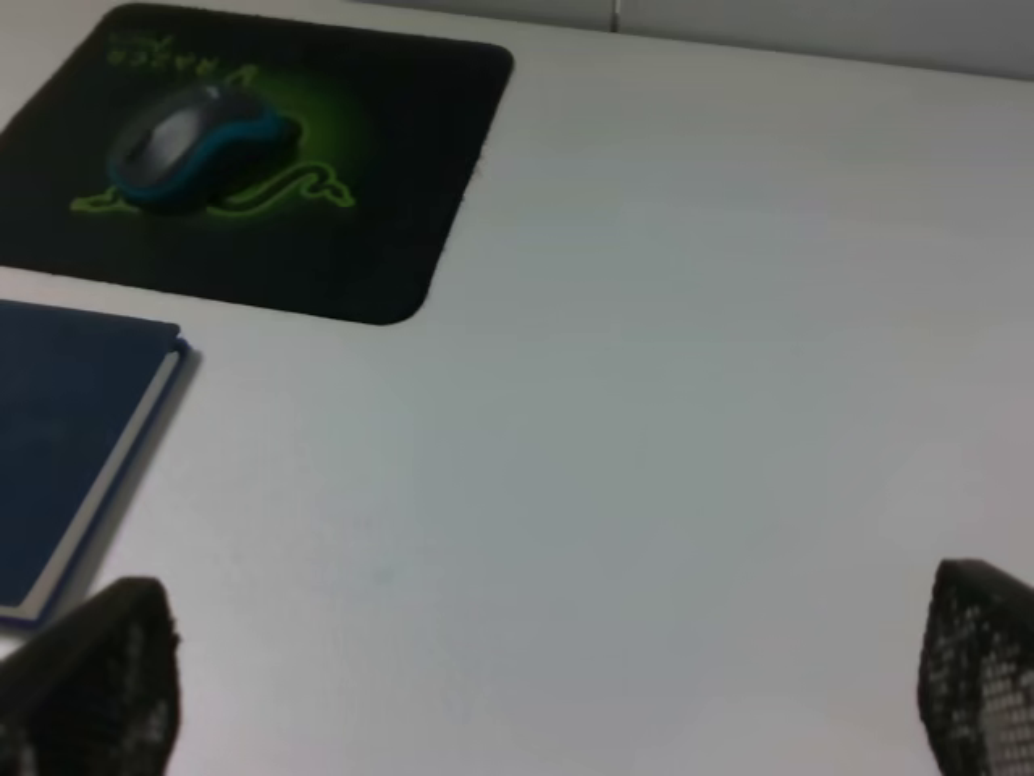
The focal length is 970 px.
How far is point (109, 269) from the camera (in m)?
0.51
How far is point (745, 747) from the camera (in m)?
0.35
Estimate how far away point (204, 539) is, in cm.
41.1
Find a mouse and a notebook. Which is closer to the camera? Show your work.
Mouse: at (205, 136), depth ≈ 51.5 cm
Notebook: at (84, 375), depth ≈ 45.1 cm
Compare the depths: 45.1 < 51.5
Closer: notebook
